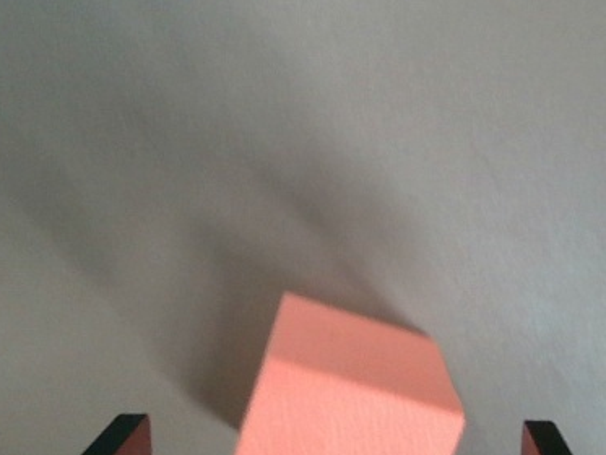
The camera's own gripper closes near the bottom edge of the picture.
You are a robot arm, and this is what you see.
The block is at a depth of 175 millimetres.
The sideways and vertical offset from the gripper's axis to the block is 3 millimetres to the right and 2 millimetres up.
